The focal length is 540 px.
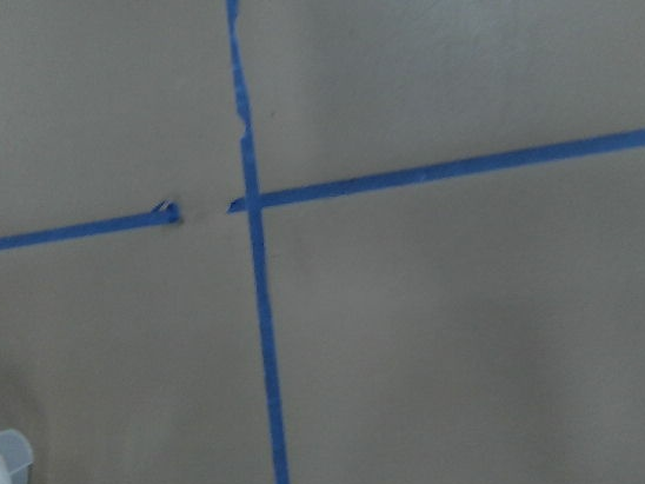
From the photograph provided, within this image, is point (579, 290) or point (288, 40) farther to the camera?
point (288, 40)

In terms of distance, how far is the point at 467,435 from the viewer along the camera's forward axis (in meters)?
0.318

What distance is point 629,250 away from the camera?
30.1 cm

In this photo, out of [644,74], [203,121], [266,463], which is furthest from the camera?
[203,121]

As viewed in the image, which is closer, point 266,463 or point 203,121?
point 266,463

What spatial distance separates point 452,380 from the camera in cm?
32.2

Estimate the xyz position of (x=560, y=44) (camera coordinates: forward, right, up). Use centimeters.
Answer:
(31.8, 14.0, 11.6)

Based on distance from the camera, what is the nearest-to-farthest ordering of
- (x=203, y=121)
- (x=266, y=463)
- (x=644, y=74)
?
(x=644, y=74) → (x=266, y=463) → (x=203, y=121)

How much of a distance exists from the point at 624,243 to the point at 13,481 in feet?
1.393

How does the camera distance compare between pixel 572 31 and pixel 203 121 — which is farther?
pixel 203 121

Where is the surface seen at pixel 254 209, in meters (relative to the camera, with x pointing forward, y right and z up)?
(0.364, -0.045, 0.022)

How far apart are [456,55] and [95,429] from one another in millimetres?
349

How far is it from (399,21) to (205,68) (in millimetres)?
136

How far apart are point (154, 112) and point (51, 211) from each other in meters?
0.108

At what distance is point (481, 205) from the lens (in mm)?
324

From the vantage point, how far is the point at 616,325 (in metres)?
0.300

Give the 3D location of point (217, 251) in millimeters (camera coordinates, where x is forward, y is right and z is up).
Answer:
(370, -71, -6)

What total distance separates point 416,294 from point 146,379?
0.195 m

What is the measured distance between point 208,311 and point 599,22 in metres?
0.300

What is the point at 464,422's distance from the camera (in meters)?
0.319

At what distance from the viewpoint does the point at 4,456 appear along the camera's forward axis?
0.379m

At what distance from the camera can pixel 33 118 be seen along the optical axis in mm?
417

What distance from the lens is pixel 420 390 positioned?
32.7 cm
